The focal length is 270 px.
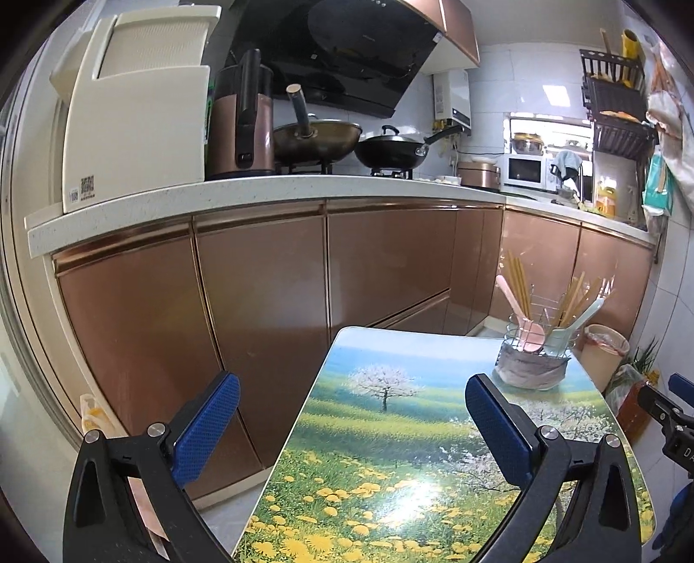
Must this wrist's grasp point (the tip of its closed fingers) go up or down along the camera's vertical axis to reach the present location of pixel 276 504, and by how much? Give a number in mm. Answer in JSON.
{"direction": "down", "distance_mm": 217}

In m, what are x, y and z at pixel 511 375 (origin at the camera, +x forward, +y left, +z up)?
(0.412, -0.290, -0.147)

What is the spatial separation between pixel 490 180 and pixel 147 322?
189.6 cm

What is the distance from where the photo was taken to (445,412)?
0.386 meters

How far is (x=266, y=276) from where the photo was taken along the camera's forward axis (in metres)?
0.476

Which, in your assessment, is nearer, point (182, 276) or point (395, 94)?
point (182, 276)

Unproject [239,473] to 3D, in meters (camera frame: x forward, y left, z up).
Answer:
(0.553, 0.303, -0.478)

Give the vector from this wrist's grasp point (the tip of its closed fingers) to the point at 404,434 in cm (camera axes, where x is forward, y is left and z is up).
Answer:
(22.1, -7.7, -17.0)

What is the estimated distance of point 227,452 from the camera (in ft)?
1.686

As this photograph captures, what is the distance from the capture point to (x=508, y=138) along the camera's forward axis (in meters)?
1.478

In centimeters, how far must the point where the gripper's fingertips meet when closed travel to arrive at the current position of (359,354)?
42.2

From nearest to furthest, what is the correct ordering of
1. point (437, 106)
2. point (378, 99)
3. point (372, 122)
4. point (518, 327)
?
1. point (518, 327)
2. point (378, 99)
3. point (372, 122)
4. point (437, 106)

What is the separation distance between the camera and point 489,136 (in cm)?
155.6

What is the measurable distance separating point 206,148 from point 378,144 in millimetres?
673

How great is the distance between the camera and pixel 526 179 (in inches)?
57.37

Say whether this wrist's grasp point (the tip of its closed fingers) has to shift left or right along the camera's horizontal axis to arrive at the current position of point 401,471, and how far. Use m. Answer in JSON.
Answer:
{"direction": "right", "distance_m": 0.064}

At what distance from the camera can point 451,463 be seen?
296 mm

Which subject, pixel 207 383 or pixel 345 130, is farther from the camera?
pixel 345 130

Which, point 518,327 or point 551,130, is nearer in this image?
point 518,327

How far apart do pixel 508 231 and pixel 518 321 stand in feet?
3.557

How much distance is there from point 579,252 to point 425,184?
967 millimetres

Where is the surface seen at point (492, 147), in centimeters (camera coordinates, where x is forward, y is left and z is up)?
(158.0, -104.4, 110.3)

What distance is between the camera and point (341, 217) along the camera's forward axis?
0.549 meters

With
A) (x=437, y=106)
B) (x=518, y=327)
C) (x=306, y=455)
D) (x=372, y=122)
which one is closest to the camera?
(x=306, y=455)

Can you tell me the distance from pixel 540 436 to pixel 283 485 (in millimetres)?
319

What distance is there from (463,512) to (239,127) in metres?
0.672

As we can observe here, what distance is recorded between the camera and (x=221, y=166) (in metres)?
0.410
